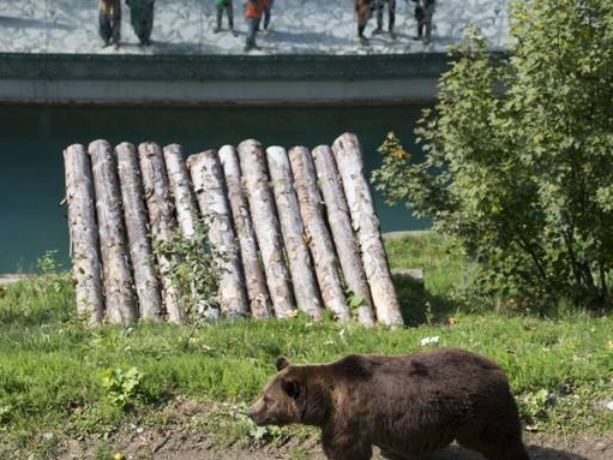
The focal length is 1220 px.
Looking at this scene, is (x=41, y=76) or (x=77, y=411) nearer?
(x=77, y=411)

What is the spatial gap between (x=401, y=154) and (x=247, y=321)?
106 inches

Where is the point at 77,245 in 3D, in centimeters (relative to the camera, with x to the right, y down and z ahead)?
(-218, 15, 1166)

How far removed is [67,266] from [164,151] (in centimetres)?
488

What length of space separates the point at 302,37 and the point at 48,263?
53.0 feet

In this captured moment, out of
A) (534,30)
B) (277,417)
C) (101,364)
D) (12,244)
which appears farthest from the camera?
(12,244)

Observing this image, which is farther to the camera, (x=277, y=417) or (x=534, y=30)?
(x=534, y=30)

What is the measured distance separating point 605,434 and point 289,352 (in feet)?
8.16

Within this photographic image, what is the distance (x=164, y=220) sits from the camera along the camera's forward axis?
38.5ft

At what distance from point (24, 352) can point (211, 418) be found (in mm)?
1844

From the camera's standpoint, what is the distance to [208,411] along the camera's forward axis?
841 cm

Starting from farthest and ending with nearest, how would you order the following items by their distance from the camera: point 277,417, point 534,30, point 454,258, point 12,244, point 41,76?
point 41,76 > point 12,244 > point 454,258 > point 534,30 > point 277,417

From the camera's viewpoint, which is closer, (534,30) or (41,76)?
(534,30)

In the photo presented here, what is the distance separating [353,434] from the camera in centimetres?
725

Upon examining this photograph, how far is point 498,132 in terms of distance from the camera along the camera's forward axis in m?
11.2

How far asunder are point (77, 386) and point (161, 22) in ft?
67.0

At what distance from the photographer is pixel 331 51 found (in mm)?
27041

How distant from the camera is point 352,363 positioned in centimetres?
738

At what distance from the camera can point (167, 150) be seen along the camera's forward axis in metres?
12.5

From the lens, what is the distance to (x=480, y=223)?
11611 mm

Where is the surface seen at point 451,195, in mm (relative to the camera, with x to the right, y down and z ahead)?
(1425, -341, 11936)

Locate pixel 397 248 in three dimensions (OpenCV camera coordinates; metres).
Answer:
(1.17, 0.23, 15.62)

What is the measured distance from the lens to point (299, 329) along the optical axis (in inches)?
402
